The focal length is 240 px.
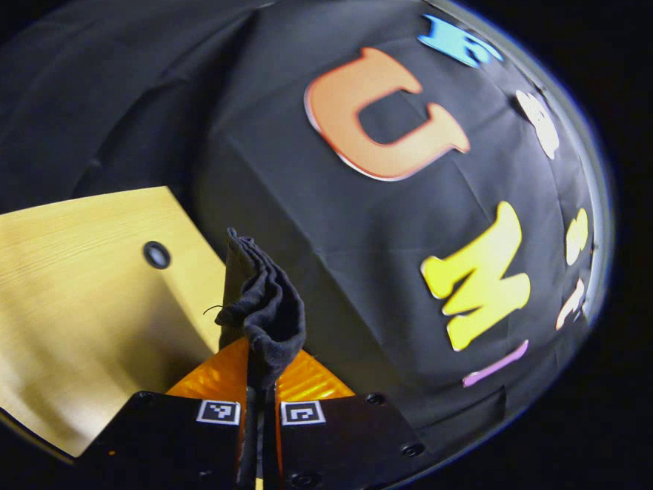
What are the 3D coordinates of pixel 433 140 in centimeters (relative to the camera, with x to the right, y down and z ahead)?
(23.5, -23.3, 40.9)

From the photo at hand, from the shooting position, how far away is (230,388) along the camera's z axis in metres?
0.07

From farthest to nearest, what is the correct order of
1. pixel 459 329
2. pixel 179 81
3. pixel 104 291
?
pixel 459 329 > pixel 179 81 > pixel 104 291

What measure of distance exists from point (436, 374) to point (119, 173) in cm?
105.7

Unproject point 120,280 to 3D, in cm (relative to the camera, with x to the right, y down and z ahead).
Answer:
(-25.9, 5.5, 21.6)

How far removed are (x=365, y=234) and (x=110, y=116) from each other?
0.61 metres

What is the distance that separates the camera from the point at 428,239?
0.46 metres

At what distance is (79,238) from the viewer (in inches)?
6.96

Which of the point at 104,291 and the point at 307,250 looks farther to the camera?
the point at 307,250

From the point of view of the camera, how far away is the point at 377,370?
0.55m

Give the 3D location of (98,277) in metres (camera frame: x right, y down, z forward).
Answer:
(-0.269, 0.048, 0.185)

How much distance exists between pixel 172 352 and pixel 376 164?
1.563 feet

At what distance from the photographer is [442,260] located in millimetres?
471

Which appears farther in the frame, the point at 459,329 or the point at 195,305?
the point at 459,329

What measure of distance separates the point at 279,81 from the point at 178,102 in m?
0.22

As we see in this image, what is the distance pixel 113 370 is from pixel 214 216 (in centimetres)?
36.4

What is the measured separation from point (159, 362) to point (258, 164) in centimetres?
39.2

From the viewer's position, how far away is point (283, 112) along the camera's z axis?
367mm

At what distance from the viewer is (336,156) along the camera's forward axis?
1.320 feet

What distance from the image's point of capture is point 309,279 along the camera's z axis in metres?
0.47

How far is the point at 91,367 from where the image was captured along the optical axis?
0.380 ft

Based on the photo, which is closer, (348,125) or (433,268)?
(348,125)

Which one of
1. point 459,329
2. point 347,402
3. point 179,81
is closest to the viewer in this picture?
point 347,402
